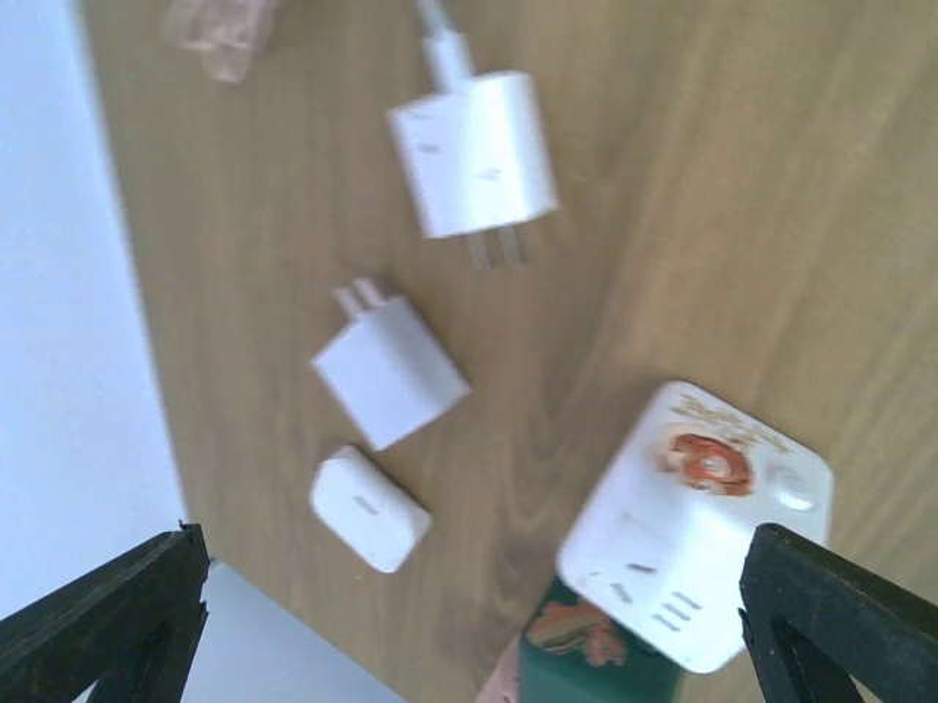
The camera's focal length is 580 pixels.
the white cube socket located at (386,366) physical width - 5.1 cm
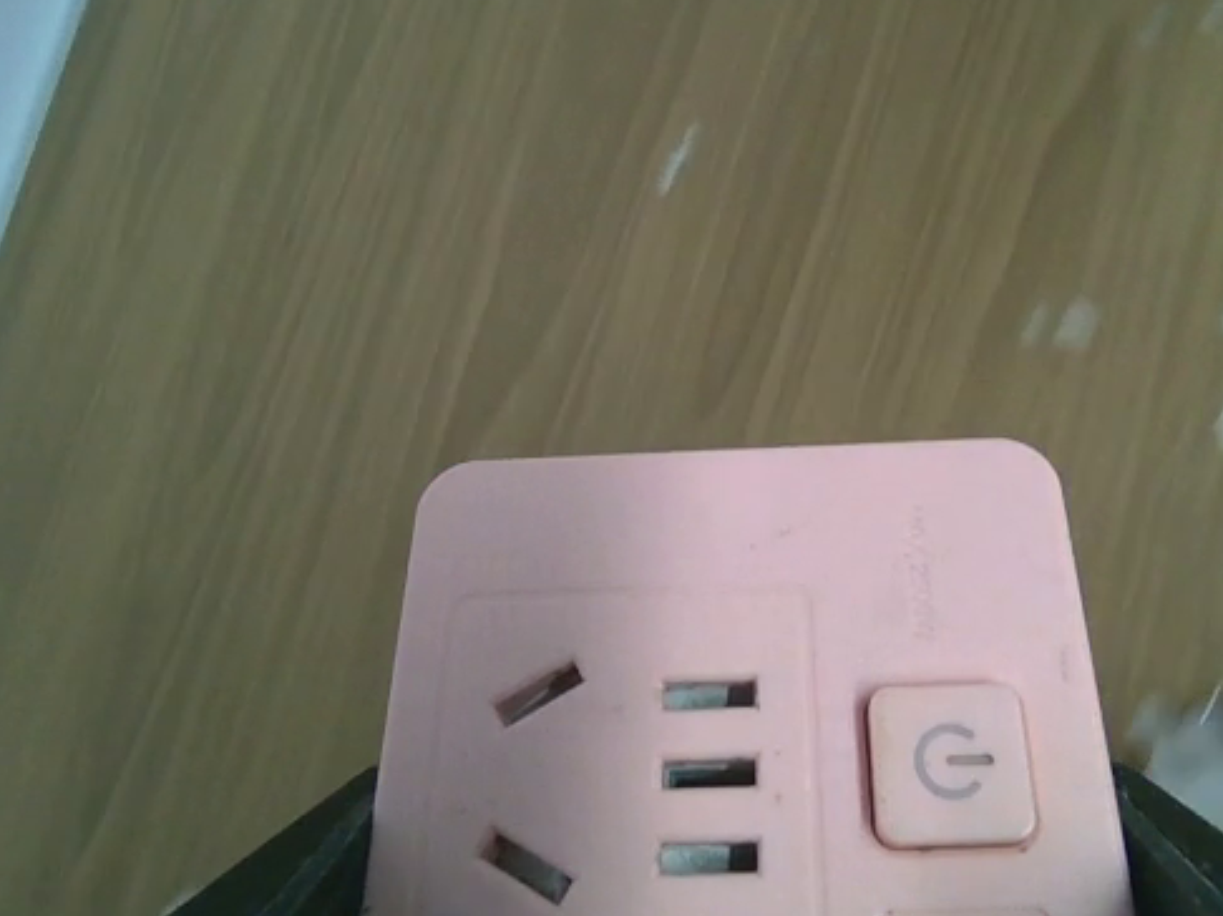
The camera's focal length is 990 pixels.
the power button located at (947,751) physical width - 1.2 cm
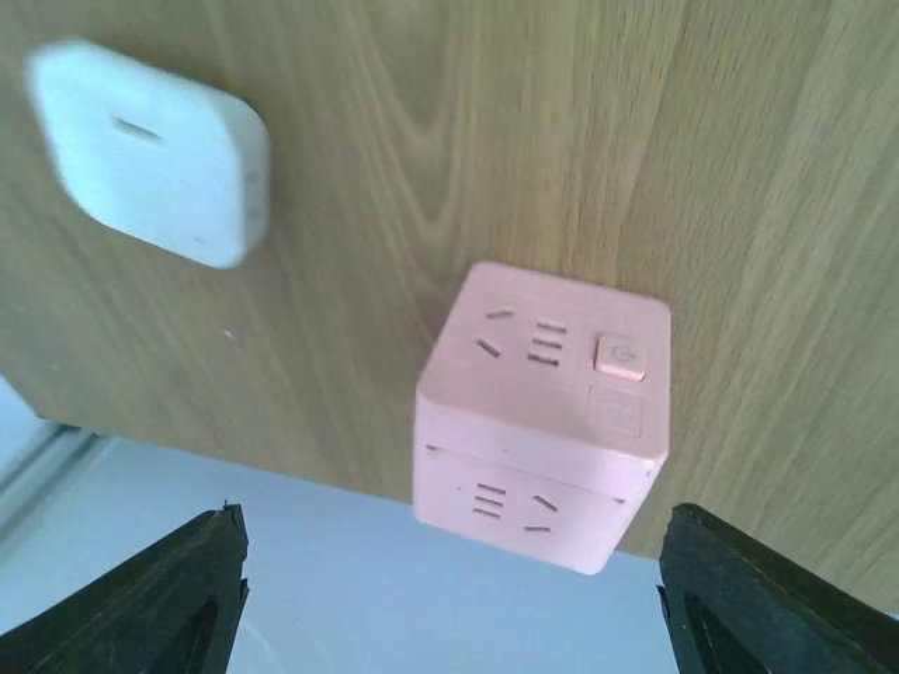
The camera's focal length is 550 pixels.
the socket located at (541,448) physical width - 5.8 cm
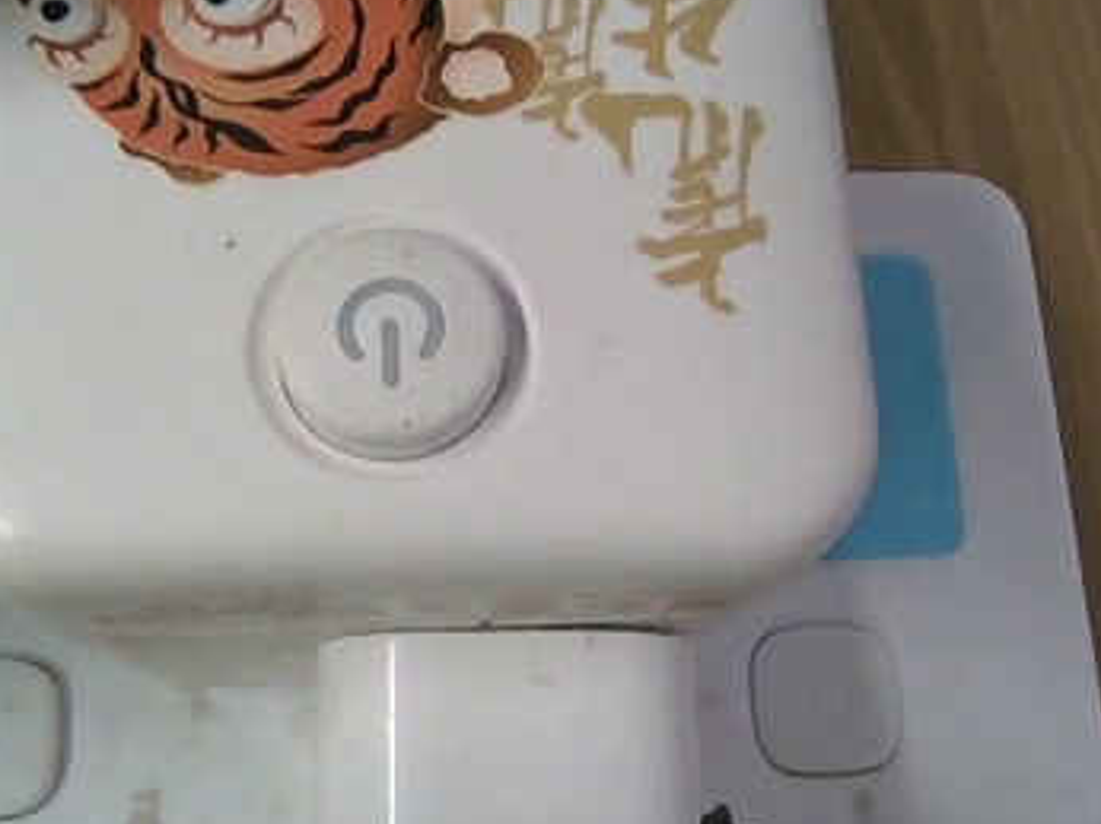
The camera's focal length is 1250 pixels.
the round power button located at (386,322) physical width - 1.2 cm
